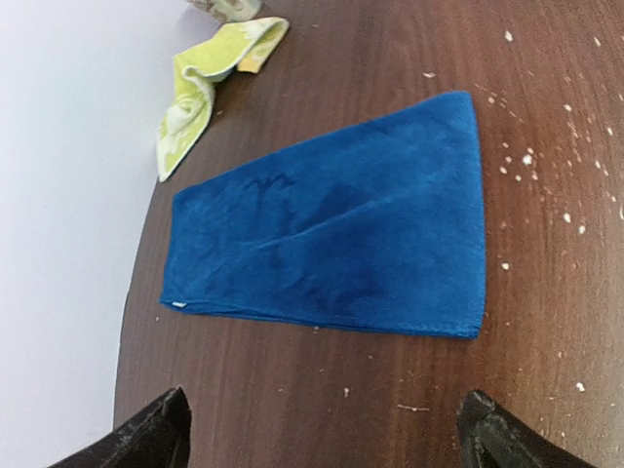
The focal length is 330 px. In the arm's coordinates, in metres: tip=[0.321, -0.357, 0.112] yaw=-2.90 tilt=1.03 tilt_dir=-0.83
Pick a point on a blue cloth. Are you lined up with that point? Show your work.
Blue cloth: pixel (349, 229)
Going straight down, the gripper lands at: (425, 397)
Error right in the image ≈ -0.035 m
Error up in the image ≈ 0.103 m
Image right, in the arm's axes = (cos(yaw), sin(yaw)) = (cos(-2.90), sin(-2.90)) = (-0.971, -0.239)
Image up, in the arm's axes = (-sin(yaw), cos(yaw)) = (0.239, -0.971)
Move = error right · image right + error up · image up = -0.035 · (-0.971, -0.239) + 0.103 · (0.239, -0.971) = (0.059, -0.092) m
New position = tip + move = (0.321, -0.357) + (0.059, -0.092) = (0.380, -0.449) m
Length of the move = √(0.059² + (-0.092)²) = 0.109 m
Lined up (within 0.02 m)? 0.109 ≥ 0.02, so no
